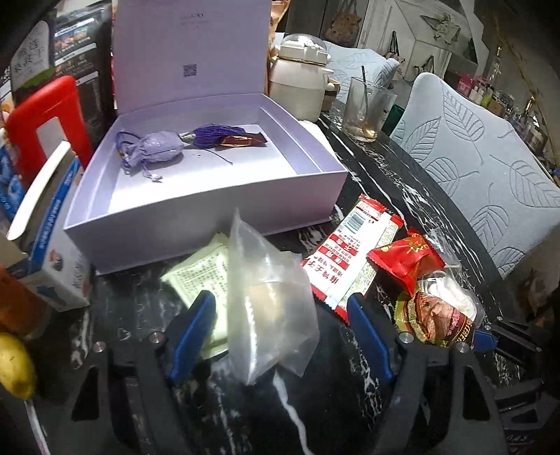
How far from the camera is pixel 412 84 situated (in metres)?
1.502

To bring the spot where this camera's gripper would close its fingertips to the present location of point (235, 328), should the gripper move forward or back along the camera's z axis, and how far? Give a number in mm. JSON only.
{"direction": "back", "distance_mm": 35}

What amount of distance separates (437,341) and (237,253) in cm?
15.2

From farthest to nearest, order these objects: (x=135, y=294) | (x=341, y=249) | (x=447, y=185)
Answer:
(x=447, y=185)
(x=341, y=249)
(x=135, y=294)

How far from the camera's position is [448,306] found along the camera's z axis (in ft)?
0.379

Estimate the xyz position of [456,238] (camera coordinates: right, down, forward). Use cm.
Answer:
(25.0, 0.2, 22.6)

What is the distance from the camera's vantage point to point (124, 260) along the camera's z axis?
0.440 feet

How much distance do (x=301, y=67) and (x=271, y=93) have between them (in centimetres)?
6.9

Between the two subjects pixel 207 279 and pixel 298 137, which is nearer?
pixel 207 279

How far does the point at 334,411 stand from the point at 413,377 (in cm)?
8.7

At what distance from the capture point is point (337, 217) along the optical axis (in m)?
0.210

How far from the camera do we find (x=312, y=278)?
0.515ft

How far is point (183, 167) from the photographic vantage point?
0.726 ft

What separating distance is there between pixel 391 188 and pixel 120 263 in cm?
32.0

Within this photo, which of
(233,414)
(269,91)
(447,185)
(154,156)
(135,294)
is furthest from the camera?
(447,185)

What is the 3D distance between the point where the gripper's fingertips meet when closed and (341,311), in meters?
0.051

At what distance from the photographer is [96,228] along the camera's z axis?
0.103 metres

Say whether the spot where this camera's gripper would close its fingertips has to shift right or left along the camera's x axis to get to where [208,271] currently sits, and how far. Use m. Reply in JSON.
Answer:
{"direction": "left", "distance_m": 0.047}

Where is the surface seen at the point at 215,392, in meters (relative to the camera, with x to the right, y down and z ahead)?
(-0.039, 0.096, 0.102)

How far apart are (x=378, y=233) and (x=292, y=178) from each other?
0.103 metres

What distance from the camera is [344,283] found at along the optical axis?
0.511 ft

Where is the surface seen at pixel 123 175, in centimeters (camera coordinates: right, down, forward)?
(-19.0, -7.5, 20.3)

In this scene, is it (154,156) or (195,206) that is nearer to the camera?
(195,206)

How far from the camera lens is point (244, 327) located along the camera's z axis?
8.9 cm

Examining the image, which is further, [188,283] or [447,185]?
[447,185]

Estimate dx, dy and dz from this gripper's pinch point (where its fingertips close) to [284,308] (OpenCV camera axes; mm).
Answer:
(3, 1, -29)

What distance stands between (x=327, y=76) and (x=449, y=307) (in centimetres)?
34.4
